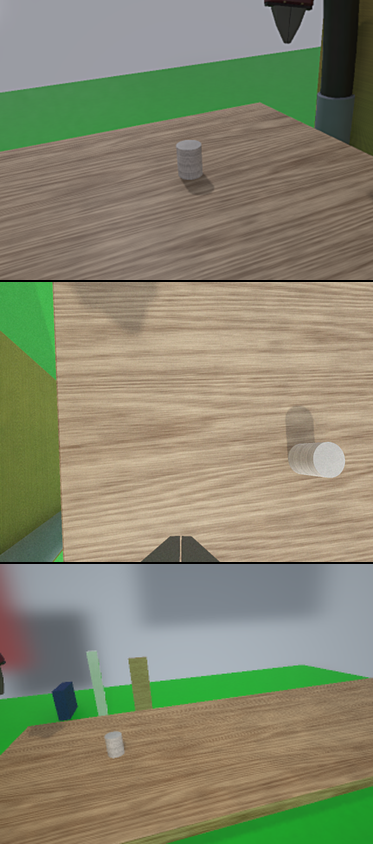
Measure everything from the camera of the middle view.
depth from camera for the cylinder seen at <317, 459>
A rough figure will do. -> 320 millimeters
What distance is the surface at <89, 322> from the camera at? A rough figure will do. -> 347 millimeters
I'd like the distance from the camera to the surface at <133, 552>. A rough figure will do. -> 324 millimeters
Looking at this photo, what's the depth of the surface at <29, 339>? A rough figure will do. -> 1128 millimeters
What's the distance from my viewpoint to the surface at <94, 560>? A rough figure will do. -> 316 millimeters
